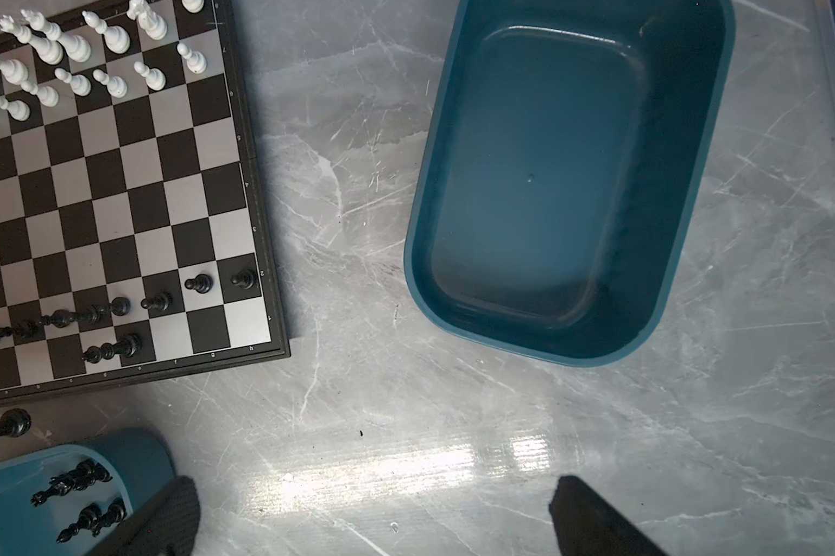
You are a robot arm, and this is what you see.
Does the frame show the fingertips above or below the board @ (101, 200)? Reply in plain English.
In the frame, the fingertips are below the board @ (101, 200).
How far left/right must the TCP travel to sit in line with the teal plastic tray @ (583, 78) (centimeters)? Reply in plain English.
My estimate is 16.8 cm right.
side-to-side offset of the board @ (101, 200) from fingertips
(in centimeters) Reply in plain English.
23.8 cm left, approximately.
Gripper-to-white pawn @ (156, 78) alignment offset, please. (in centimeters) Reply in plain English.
The move is 18.0 cm left and 9.6 cm up.
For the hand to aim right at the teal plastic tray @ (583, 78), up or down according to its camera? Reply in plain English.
Nudge it up.
